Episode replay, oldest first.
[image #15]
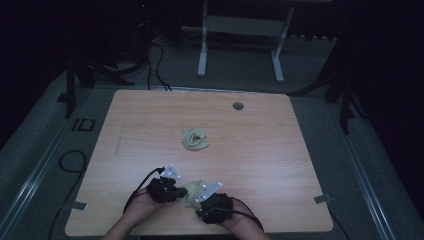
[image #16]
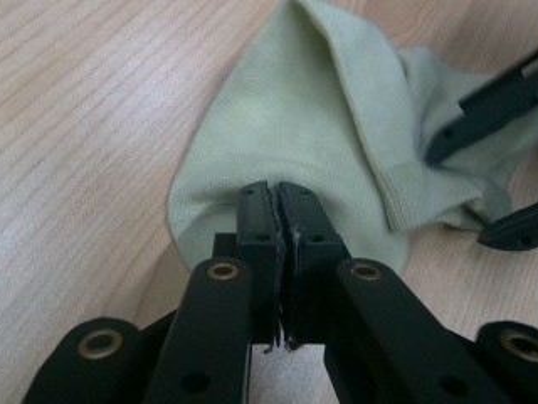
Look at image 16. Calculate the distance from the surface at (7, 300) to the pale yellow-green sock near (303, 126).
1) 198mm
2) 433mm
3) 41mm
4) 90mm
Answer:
4
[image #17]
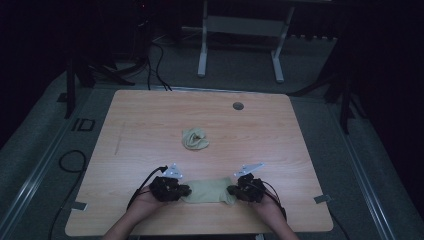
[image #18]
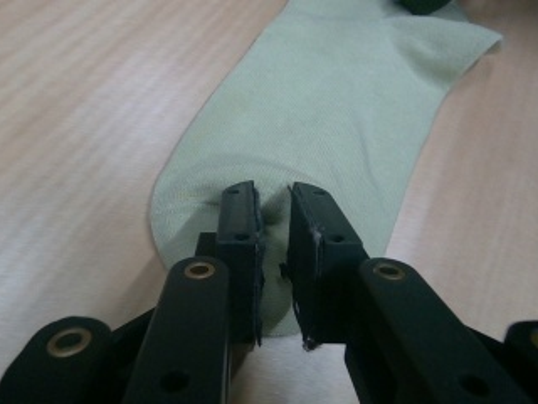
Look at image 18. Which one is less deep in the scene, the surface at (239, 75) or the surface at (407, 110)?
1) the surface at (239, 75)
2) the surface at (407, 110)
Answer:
1
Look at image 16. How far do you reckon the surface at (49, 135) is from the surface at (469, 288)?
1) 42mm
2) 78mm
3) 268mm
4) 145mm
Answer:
4
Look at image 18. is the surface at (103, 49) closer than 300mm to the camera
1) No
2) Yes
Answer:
2
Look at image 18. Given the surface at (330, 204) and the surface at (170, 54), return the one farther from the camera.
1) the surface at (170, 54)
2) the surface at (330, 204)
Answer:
1
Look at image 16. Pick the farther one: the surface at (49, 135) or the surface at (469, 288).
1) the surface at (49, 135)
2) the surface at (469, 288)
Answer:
2
